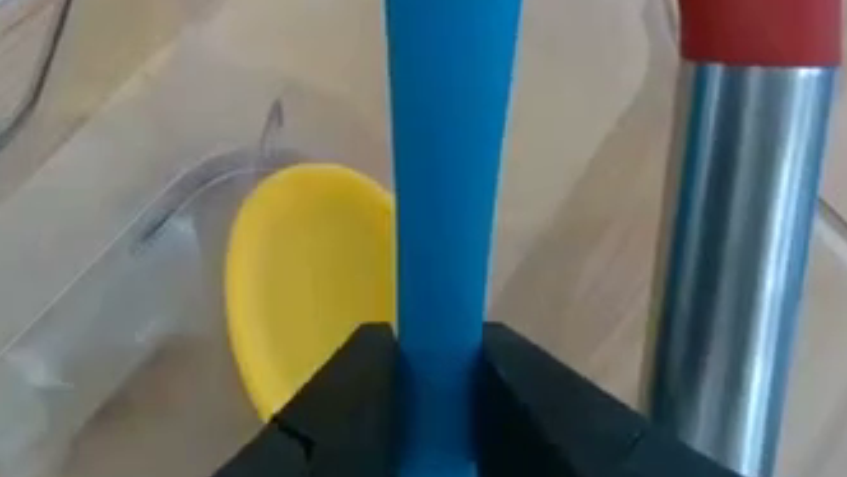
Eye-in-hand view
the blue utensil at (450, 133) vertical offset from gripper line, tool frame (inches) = 1.3 up
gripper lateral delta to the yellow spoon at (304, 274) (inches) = 0.8 left
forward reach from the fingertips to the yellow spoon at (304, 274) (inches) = 1.7
